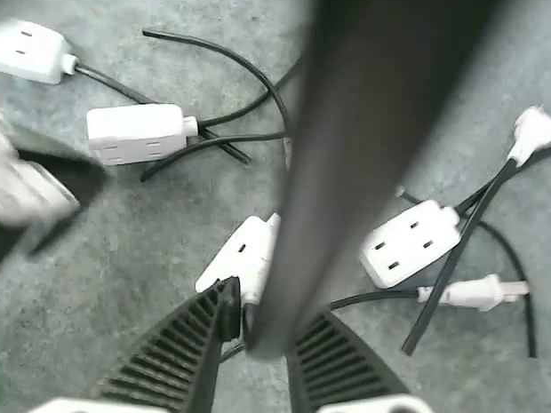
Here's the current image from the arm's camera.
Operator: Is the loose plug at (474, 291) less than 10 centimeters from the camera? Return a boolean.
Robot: false
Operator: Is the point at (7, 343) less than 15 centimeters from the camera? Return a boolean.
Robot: false
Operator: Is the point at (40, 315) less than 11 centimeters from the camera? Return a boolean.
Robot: false
